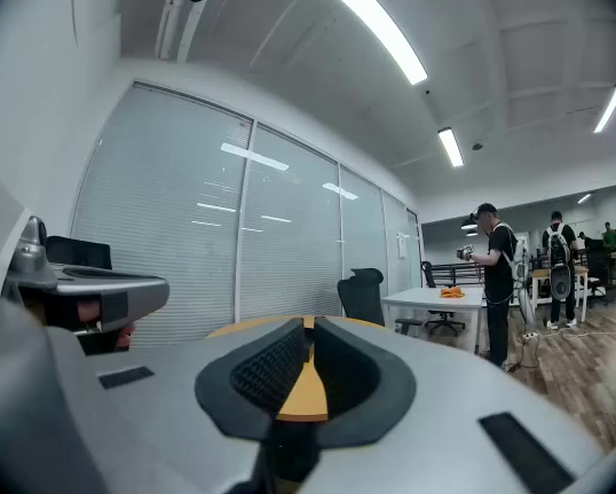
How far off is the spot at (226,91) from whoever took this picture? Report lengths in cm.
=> 112.8 cm.
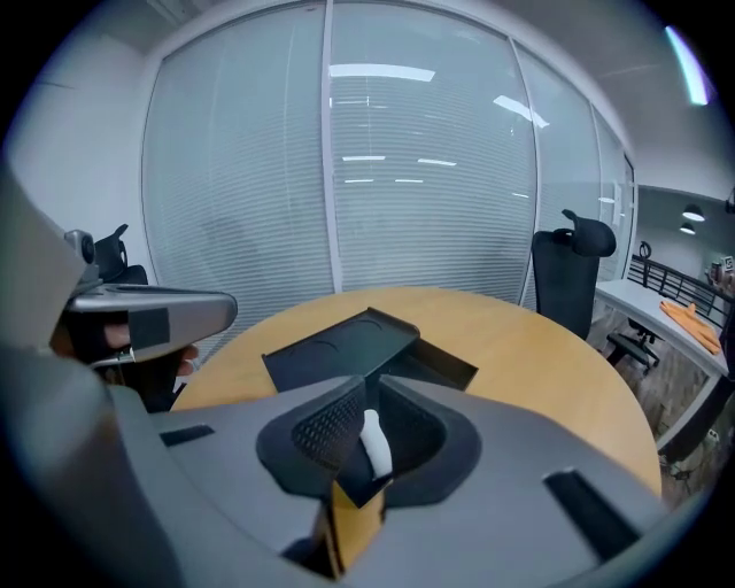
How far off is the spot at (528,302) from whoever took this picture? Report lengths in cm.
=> 92.4 cm.
